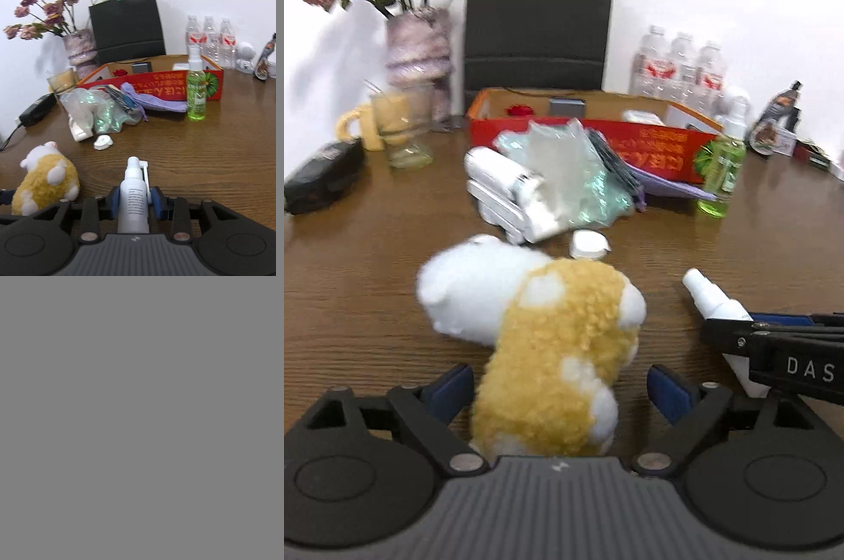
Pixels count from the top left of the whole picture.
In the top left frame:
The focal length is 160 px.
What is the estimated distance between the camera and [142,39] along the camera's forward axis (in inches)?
18.64

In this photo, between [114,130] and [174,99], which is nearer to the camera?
[114,130]

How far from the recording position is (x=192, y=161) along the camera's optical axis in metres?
0.193

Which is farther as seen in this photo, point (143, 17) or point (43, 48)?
point (43, 48)

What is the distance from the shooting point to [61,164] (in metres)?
0.153

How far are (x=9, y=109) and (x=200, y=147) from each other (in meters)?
1.389

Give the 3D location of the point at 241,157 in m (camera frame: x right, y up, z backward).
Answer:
(0.139, -0.023, -0.179)

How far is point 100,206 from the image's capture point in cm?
8.8

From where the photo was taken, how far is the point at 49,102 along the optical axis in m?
0.453

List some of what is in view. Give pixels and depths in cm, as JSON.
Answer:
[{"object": "red cardboard box", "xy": [157, 85], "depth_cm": 30.9}, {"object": "crinkled plastic bag", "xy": [98, 108], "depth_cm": 23.6}, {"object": "vase", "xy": [80, 51], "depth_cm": 53.0}, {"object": "white spray bottle", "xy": [135, 204], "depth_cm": 11.6}, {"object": "white cap", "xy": [103, 142], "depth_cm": 24.1}, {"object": "green spray bottle", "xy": [196, 93], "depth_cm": 22.9}]

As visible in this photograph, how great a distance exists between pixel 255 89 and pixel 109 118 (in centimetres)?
41.0

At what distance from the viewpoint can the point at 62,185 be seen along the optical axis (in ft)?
0.491

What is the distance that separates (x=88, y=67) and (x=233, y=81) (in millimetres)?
545

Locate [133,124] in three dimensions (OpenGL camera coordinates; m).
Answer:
(-0.007, 0.024, -0.278)

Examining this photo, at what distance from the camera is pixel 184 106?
0.852 ft

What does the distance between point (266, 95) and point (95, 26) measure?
0.595 metres

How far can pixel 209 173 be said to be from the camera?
0.563ft

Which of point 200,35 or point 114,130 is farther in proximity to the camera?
point 200,35
